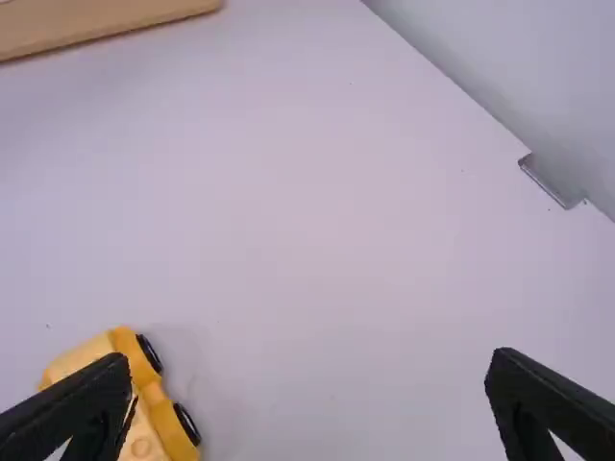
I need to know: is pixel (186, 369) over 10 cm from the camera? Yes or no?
yes
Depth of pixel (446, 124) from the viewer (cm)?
Around 38.4 cm.
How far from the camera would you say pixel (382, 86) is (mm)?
The depth is 400 mm.
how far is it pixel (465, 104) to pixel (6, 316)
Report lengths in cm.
I'd say 44.5 cm.
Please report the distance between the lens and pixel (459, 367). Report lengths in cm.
It's about 26.2 cm away.
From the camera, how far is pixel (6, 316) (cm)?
The camera is 24.3 cm from pixel (6, 316).
